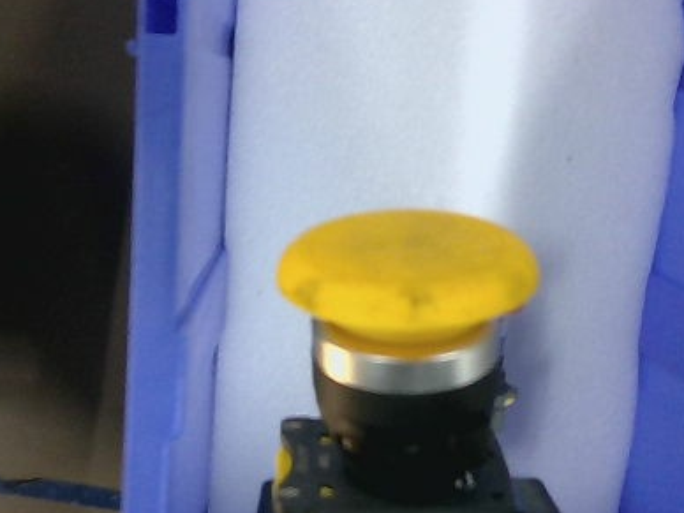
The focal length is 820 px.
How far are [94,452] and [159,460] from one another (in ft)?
0.518

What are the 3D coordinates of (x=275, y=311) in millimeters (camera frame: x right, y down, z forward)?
(-26, 21, 323)

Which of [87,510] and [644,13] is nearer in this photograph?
[644,13]

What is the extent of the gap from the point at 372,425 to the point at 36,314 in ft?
0.830

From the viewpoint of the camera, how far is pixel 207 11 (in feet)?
0.771

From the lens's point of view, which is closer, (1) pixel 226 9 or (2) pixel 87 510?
(1) pixel 226 9

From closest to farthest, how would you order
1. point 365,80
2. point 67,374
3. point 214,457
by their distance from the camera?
point 365,80 < point 214,457 < point 67,374

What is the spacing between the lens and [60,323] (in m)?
0.351

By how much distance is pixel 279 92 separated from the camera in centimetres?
30.6

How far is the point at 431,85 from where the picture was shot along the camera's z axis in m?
0.310

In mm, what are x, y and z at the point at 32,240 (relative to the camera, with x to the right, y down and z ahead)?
(-130, -7, 344)

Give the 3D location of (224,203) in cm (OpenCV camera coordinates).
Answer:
(-4.5, -2.0, 31.2)

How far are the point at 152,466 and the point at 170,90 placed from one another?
9.9cm

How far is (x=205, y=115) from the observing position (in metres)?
0.250

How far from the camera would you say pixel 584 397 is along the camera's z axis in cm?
33.9

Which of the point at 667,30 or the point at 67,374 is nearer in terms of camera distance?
the point at 667,30

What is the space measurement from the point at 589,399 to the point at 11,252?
9.77 inches

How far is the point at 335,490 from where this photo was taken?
0.140 m

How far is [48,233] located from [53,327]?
41 millimetres

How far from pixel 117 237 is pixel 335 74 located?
0.383ft

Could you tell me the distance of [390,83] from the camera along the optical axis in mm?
309

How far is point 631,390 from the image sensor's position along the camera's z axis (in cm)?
33.9

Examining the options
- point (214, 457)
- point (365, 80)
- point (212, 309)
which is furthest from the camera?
point (214, 457)
